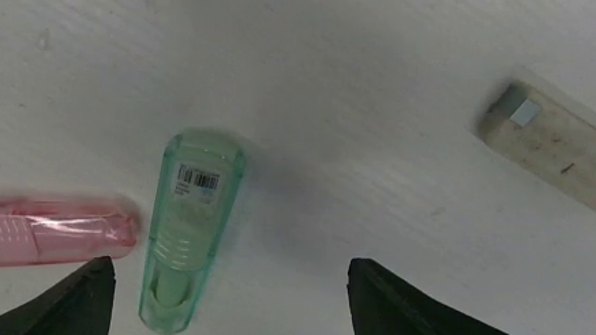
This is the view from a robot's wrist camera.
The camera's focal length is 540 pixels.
Counting objects from the left edge of the photo, would the green tube @ (x=190, y=229) be counted before the pink tube @ (x=23, y=233)? -> No.
If a conveyor moved the pink tube @ (x=23, y=233) sideways until it reached the gripper, would it carry the pink tube @ (x=23, y=233) left or right in the camera image? -> Right.
